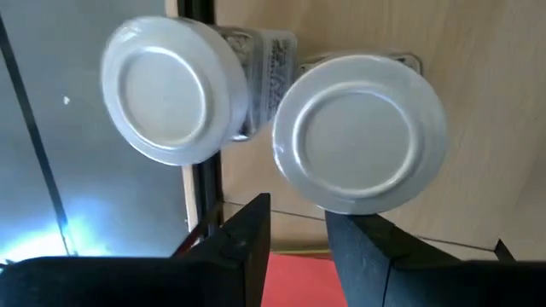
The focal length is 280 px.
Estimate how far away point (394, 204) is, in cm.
7.4
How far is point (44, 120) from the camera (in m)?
1.091
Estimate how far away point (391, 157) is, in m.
0.069
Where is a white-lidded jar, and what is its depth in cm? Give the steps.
Pixel: (182, 82)
Opposite edges: (185, 163), (203, 24)
Size in pixels = sqrt((203 - 185)^2 + (163 - 24)^2) = 140 px
Physical size: about 4.1 cm
Depth = focal length * physical size / size in pixels = 280 * 4.1 / 140 = 8.2 cm
